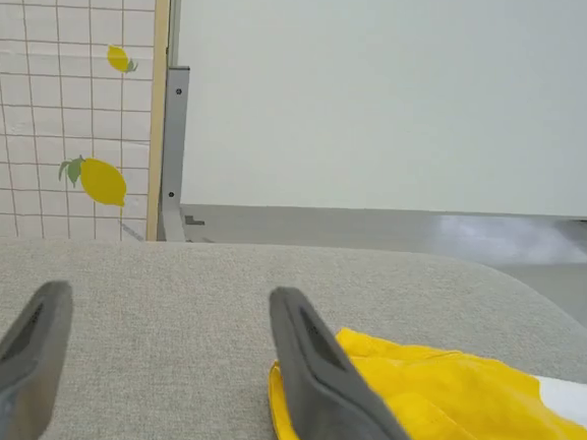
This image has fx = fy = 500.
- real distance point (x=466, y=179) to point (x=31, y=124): 0.942m
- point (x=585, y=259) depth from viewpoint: 1.401m
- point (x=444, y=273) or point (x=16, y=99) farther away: point (x=16, y=99)
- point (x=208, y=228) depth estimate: 1.168m
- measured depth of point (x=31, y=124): 0.769m
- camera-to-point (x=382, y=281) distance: 0.413m
